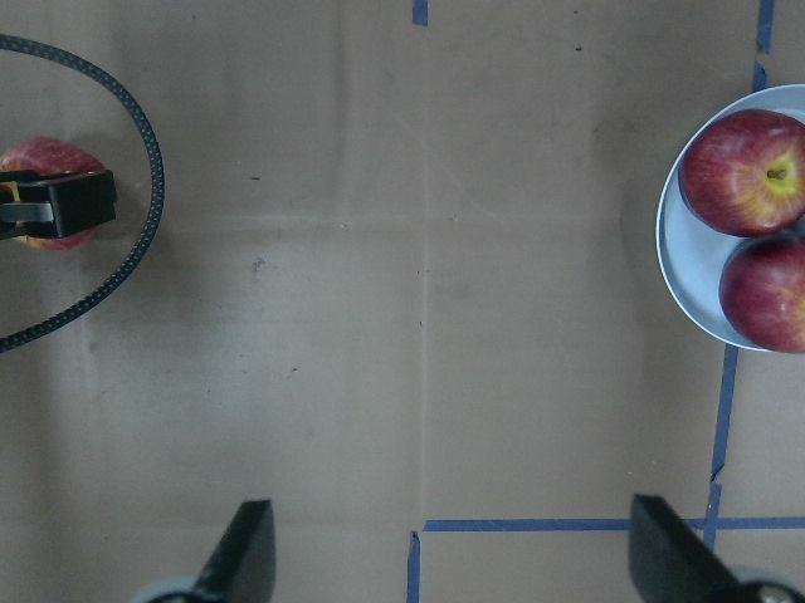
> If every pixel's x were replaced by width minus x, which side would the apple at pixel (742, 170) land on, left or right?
left
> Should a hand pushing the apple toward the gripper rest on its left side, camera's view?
no
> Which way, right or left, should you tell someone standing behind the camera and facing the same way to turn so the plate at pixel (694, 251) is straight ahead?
right
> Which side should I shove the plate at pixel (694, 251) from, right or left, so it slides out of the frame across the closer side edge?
left
